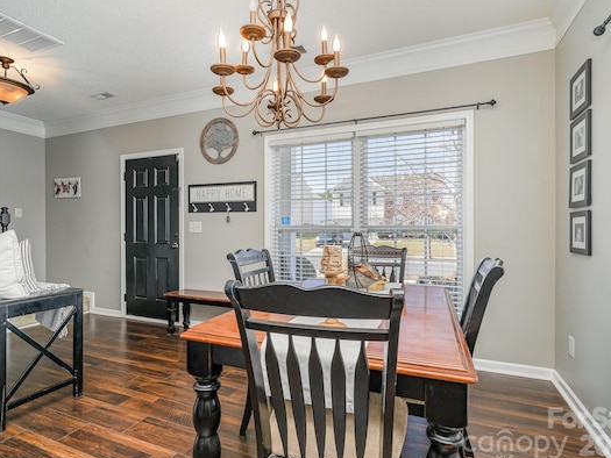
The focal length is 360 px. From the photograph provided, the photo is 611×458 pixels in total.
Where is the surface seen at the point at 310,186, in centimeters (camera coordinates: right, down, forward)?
(4, -43, 362)

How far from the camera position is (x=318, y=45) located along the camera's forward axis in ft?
9.86

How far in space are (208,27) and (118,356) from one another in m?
2.92

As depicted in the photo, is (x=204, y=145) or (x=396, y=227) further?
(x=204, y=145)

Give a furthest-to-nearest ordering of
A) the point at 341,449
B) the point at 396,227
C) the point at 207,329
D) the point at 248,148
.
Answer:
the point at 248,148
the point at 396,227
the point at 207,329
the point at 341,449

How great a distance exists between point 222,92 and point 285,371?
1480 millimetres

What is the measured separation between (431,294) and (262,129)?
2524mm

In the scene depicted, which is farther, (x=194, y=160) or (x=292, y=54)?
(x=194, y=160)

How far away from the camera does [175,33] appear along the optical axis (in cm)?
277

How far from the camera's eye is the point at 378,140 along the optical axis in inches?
131

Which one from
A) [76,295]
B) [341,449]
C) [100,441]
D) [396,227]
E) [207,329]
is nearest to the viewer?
[341,449]

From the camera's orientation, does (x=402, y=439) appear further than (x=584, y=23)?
No

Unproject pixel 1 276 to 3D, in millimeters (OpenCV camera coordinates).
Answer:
(-1833, 285, 2092)

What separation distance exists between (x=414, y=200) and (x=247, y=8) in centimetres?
202

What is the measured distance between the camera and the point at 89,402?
2.35 meters

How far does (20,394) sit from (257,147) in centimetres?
287

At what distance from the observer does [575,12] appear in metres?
2.34

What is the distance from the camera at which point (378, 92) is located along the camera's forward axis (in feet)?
10.8

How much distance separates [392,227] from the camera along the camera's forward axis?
3.27 m

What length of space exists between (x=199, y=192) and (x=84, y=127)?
2.22 meters

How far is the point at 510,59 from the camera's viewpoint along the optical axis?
9.39ft

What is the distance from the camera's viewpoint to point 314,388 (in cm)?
101

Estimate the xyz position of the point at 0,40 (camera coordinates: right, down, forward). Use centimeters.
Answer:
(-250, -155, 283)
